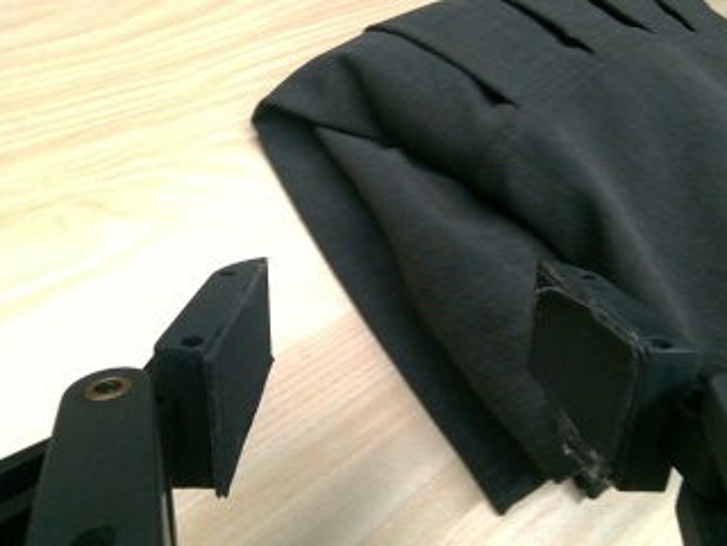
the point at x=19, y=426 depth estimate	0.13 metres.
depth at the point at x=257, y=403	0.09 metres.
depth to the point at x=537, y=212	0.18 metres.
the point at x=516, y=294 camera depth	0.16 metres.
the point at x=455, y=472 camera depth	0.14 metres.
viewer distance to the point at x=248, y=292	0.09 metres.
